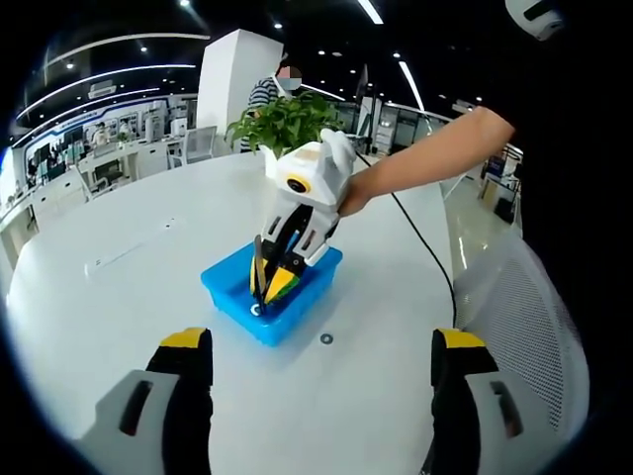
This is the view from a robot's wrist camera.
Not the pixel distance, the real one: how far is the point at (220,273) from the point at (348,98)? 606.0 cm
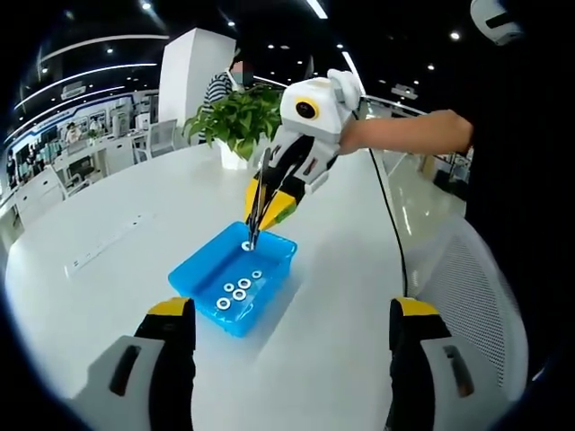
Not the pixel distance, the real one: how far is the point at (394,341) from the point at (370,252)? 33.1 cm
